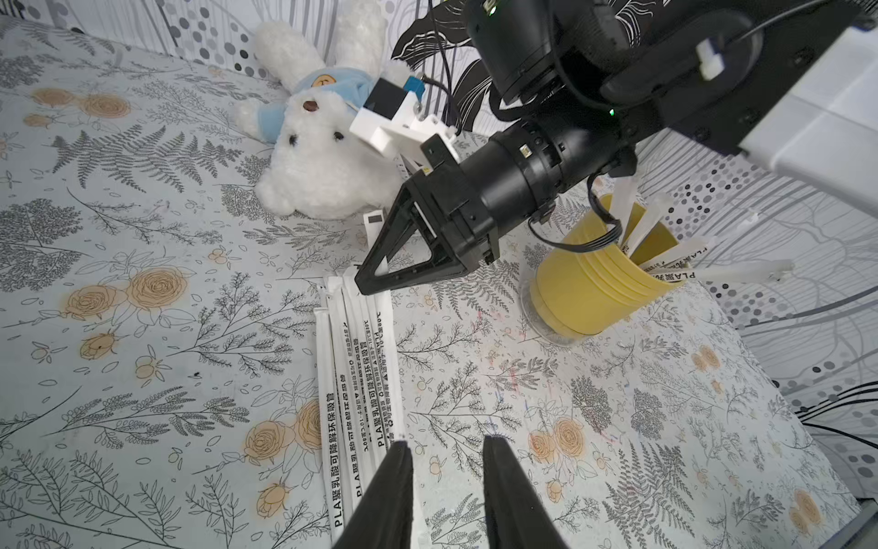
Operator: Would someone who claims the yellow cup near x=586, y=288 lies left of the image centre be mistaken?
Robot: yes
Operator: Should I advise someone starting from the yellow cup near x=586, y=288 to search to the left in the image for the plush bear near x=327, y=176?
Robot: yes
Operator: Suppose a hand presses on the camera-view left side of the plush bear near x=327, y=176 and shoves it sideways; will the plush bear near x=327, y=176 go away from the gripper or toward the gripper?
Robot: toward the gripper
